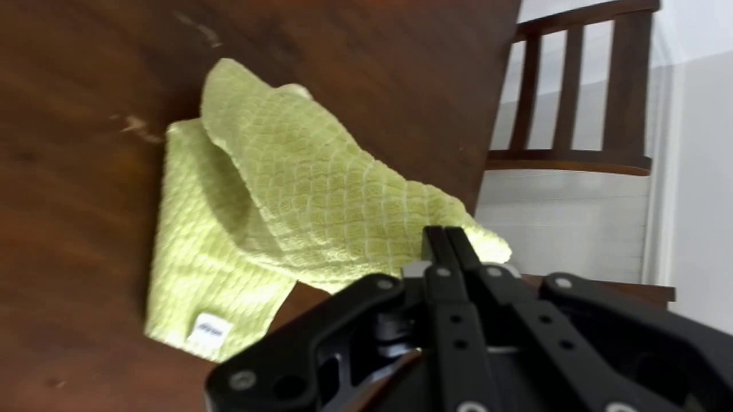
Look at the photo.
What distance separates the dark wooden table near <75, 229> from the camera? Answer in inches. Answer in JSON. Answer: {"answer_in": 13.1}
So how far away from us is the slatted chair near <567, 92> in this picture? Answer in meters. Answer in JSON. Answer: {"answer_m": 1.073}
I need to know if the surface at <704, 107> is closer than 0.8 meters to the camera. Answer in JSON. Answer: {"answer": false}
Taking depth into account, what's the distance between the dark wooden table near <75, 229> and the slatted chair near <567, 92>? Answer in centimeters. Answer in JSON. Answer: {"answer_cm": 109.0}
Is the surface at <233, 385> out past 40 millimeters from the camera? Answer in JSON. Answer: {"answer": true}
